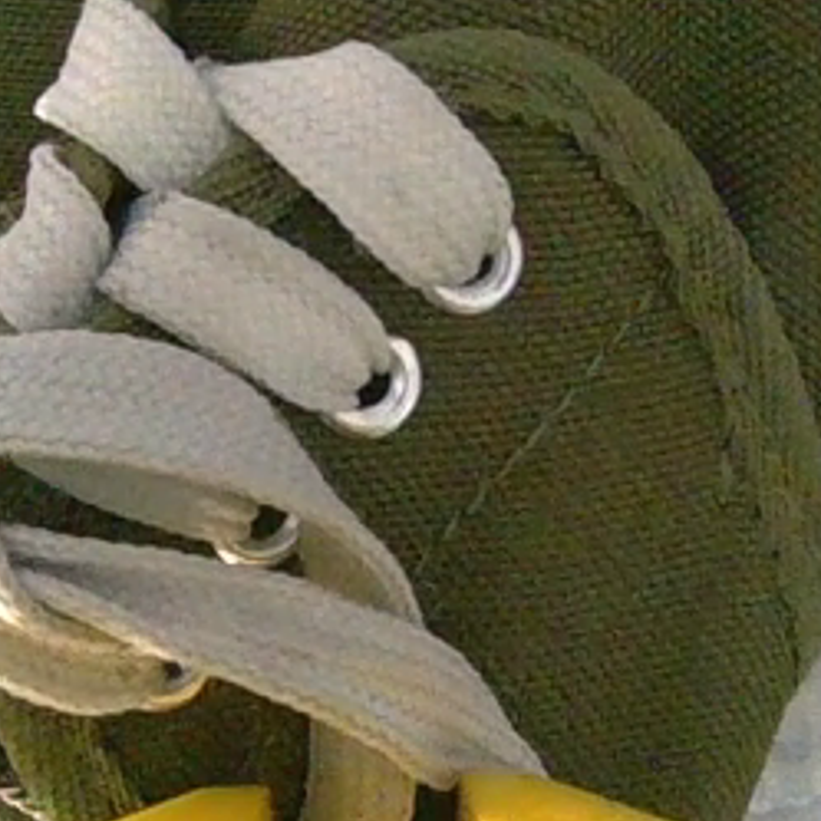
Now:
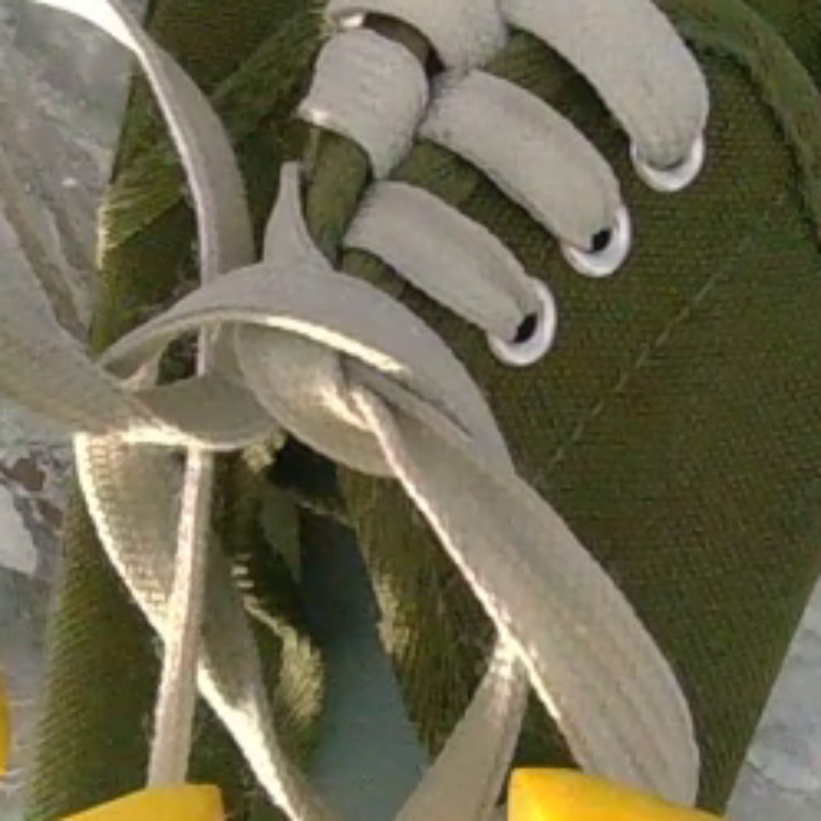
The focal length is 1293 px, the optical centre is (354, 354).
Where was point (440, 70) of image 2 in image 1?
[134, 196]
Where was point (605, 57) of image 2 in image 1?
[337, 162]
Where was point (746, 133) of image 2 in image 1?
[585, 223]
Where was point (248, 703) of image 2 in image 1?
out of view
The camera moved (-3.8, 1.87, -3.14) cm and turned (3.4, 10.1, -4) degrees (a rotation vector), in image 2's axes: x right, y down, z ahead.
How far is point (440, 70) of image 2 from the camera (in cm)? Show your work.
Same point in image 1: (134, 196)
Lens distortion: small
Corrected for the turn = (134, 196) rotated by (-3.4, -10.1, 4) degrees = (-99, 244)
Parallax in x = -99 - 440 = -539 px
Pixels from centre = -99 - 354 = -453 px
Depth = (focal length * move right - pixels from centre * move ahead) / parallax = (1293 * (-3.8) - (-453) * (-3.14)) / (-539) = (-4913.4 - 1422.42) / (-539) = -6335.82 / (-539) = 11.8 cm
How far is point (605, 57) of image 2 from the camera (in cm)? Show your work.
Same point in image 1: (337, 162)
Lens distortion: small
Corrected for the turn = (337, 162) rotated by (-3.4, -10.1, 4) degrees = (118, 229)
Parallax in x = 118 - 605 = -487 px
Pixels from centre = 118 - 354 = -236 px
Depth = (focal length * move right - pixels from centre * move ahead) / parallax = (1293 * (-3.8) - (-236) * (-3.14)) / (-487) = (-4913.4 - 741.04) / (-487) = -5654.44 / (-487) = 11.6 cm
